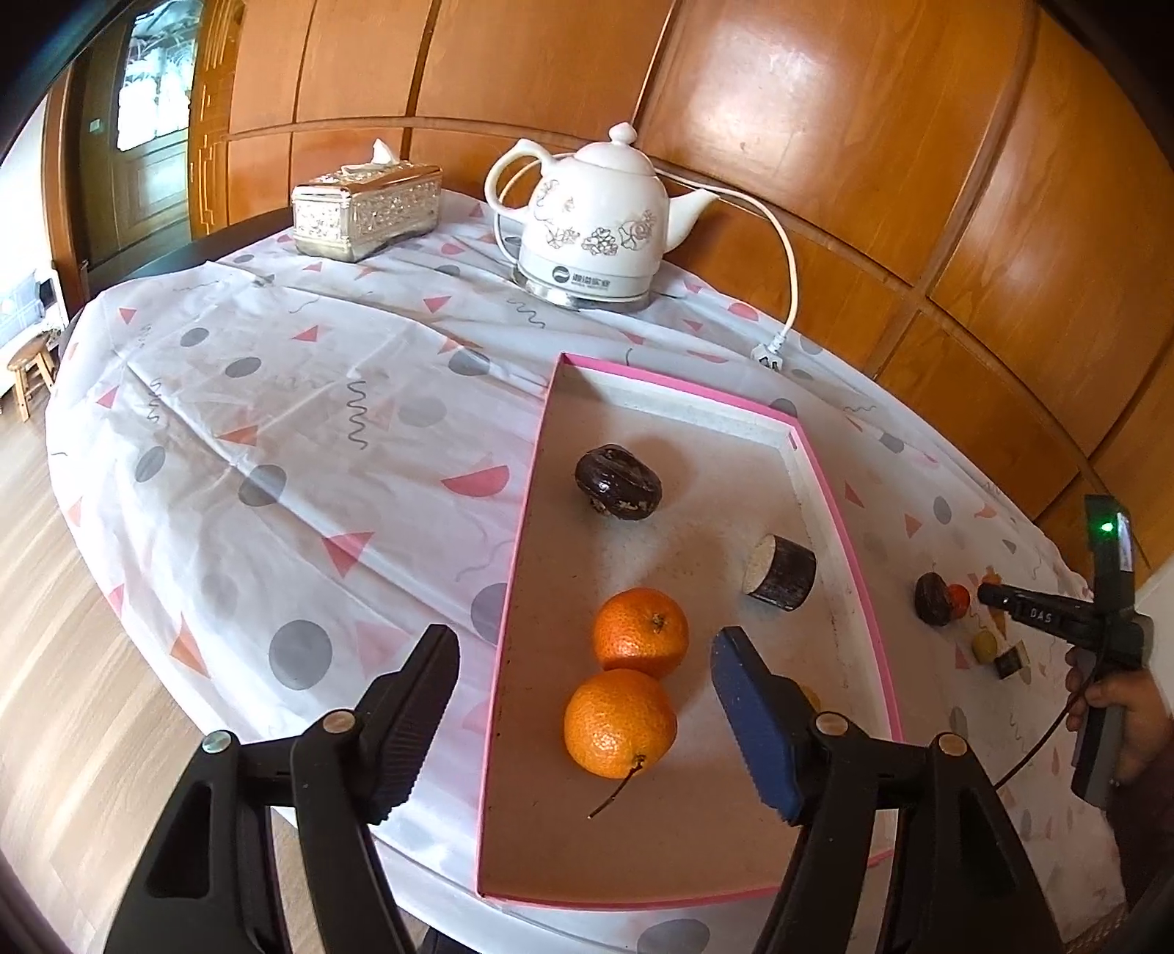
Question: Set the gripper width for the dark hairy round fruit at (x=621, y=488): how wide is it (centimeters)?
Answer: 4.5

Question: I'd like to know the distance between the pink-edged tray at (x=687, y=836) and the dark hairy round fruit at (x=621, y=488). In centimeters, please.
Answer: 16.2

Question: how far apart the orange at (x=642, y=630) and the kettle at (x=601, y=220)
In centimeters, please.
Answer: 36.0

